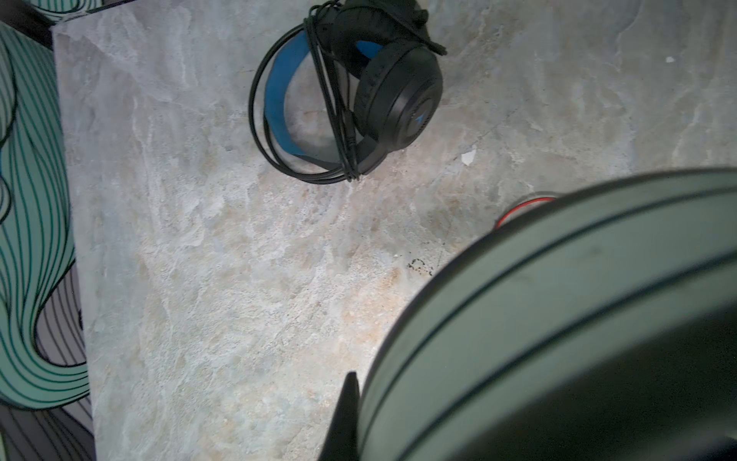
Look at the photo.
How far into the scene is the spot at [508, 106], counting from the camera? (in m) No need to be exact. 0.32 metres.
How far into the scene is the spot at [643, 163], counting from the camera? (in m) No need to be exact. 0.30 metres.
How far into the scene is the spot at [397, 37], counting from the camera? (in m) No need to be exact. 0.24 metres.
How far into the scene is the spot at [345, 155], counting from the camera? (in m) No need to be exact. 0.27 metres.
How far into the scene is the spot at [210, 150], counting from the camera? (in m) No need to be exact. 0.36 metres.
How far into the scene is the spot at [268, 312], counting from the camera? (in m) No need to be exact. 0.34 metres.
